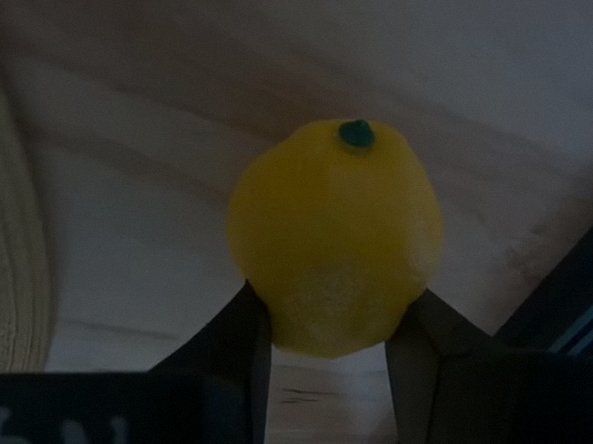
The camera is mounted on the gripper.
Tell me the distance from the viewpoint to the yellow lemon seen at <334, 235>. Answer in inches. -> 3.1 in.
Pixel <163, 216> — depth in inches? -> 4.6 in.
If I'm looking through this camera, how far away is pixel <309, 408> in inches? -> 7.3 in.
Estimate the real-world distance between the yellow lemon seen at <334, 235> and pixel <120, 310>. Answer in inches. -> 3.5 in.
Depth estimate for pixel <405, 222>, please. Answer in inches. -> 3.2 in.
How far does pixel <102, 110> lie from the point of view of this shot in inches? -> 3.9 in.
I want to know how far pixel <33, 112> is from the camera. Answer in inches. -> 3.7 in.
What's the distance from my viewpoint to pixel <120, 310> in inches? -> 5.1 in.
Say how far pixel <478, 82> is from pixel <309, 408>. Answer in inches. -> 5.9 in.
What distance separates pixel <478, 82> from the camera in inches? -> 4.9 in.
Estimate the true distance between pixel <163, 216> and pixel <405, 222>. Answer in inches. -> 2.8 in.
